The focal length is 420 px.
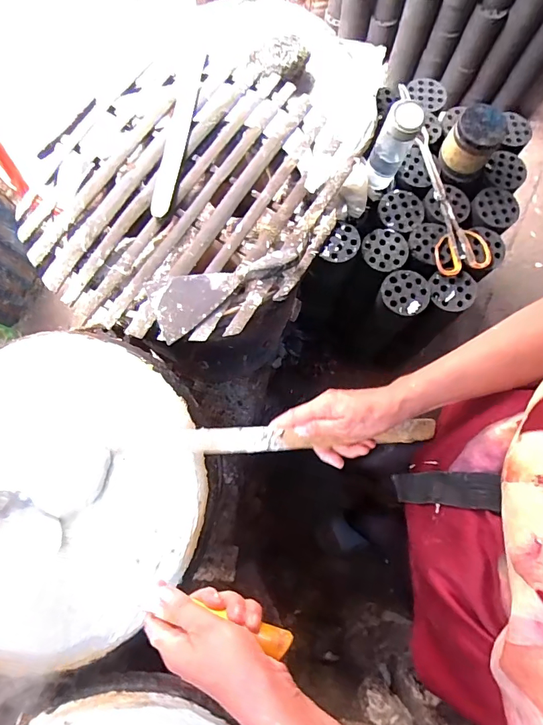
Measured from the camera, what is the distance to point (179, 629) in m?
0.362

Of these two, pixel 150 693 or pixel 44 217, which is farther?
pixel 44 217

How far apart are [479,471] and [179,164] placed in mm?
599

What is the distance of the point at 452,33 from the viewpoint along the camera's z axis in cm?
157.7

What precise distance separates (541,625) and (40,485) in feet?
1.603

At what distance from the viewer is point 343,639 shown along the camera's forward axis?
120.5cm

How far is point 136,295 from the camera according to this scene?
2.009 ft

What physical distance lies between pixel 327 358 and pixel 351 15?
59.70 inches

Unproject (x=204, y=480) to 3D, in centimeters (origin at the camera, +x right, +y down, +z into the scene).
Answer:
(-8.1, 14.4, 51.2)

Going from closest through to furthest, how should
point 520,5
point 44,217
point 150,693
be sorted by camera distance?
point 150,693 → point 44,217 → point 520,5

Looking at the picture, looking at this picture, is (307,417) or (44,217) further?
(44,217)

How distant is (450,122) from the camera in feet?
3.361

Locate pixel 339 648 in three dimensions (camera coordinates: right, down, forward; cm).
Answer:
(19.3, 81.1, 119.7)

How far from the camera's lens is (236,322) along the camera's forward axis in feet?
1.911

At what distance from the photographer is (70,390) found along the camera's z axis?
53.2cm

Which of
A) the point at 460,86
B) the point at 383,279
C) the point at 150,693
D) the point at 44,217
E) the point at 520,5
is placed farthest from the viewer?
the point at 460,86

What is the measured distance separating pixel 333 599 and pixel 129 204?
1181 mm

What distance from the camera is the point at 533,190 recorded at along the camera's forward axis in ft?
5.552

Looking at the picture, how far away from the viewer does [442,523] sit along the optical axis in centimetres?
38.7

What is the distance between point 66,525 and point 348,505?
96.3cm

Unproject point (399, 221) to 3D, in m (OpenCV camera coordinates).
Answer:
(0.284, -0.311, 0.932)

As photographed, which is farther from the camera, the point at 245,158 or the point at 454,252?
the point at 454,252

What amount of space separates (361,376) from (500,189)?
24.59 inches
